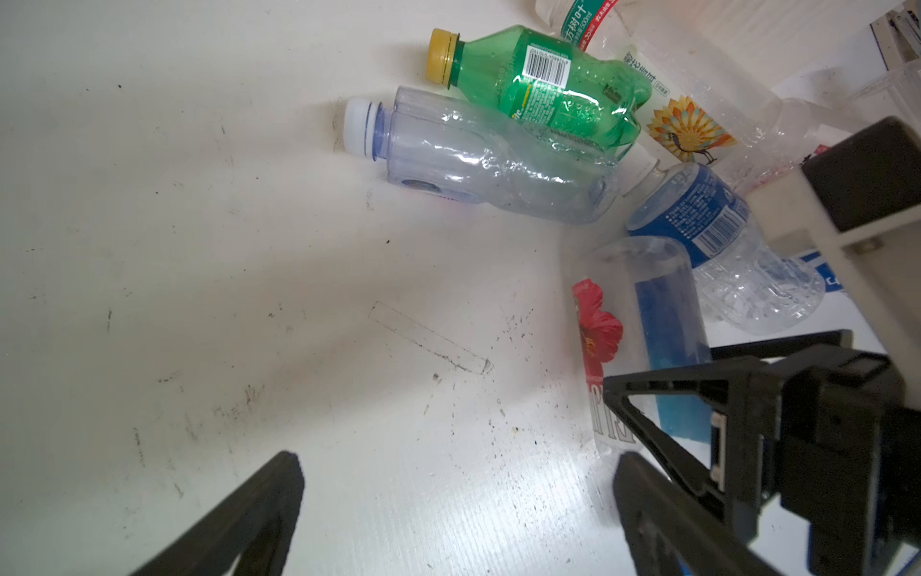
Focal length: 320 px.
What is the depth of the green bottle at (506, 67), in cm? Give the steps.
True size ~ 14.8 cm
Edges: (431, 40), (633, 113)
Size in pixels = sqrt((633 - 431)**2 + (113 - 40)**2) = 215 px
Distance = focal length * true size / size in pixels = 320 * 14.8 / 215 = 22.0 cm
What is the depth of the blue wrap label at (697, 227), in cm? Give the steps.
True size ~ 4.4 cm
Edges: (674, 203), (720, 252)
Size in pixels = sqrt((720 - 674)**2 + (252 - 203)**2) = 67 px
Distance = focal length * true size / size in pixels = 320 * 4.4 / 67 = 21.0 cm
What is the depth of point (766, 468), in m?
0.113
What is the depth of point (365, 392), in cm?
20.0
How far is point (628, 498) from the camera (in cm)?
8.7
